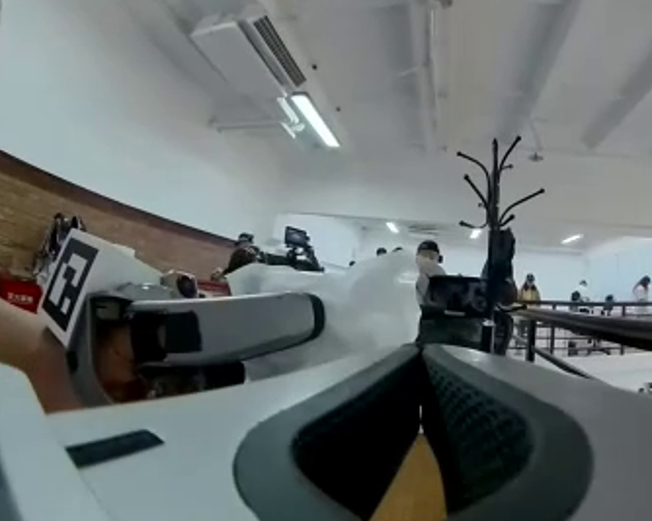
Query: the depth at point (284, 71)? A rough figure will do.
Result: 117 in or so.
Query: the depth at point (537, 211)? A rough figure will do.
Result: 173 in or so.
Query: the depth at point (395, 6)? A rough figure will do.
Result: 95 in or so.
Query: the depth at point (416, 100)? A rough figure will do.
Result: 154 in or so.
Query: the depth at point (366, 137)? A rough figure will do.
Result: 210 in or so.
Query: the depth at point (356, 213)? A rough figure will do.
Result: 225 in or so.
